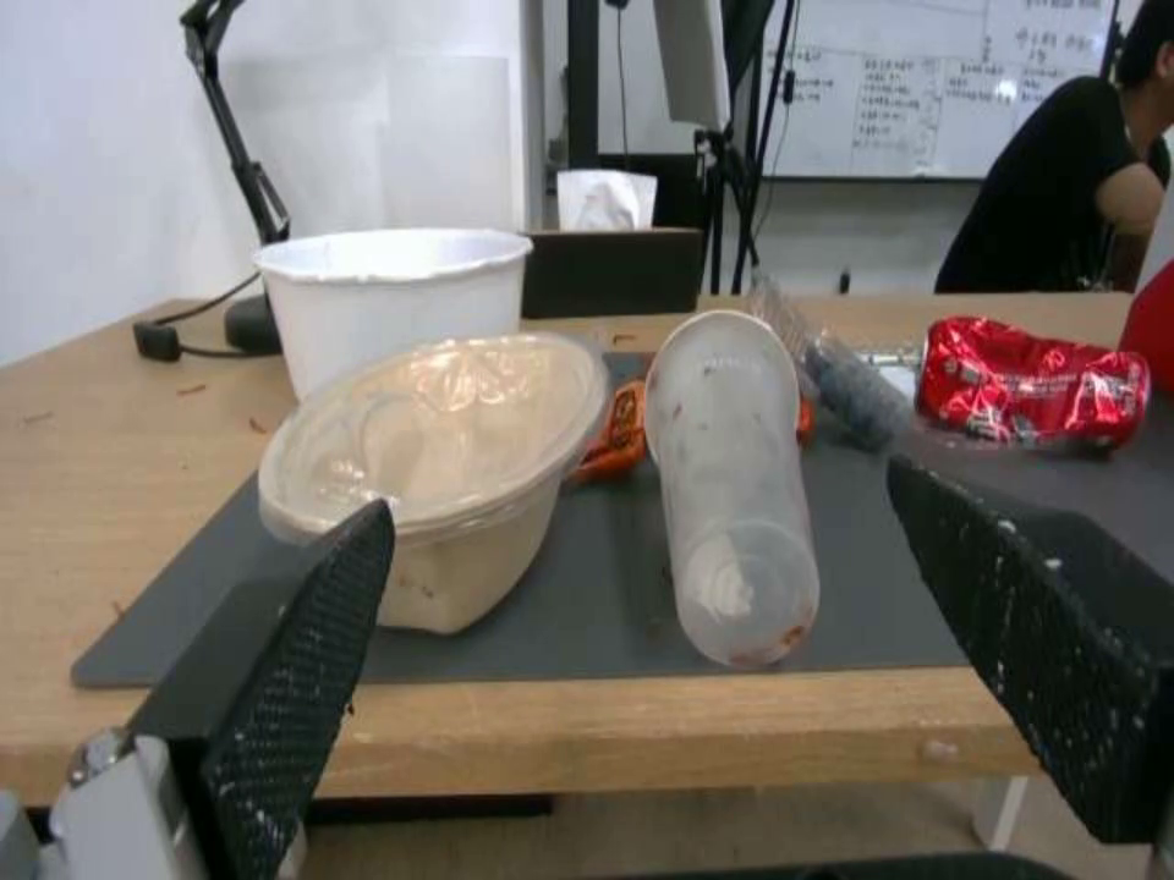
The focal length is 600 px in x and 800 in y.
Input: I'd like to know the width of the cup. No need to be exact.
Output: approx. 6 cm
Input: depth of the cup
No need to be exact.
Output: approx. 24 cm
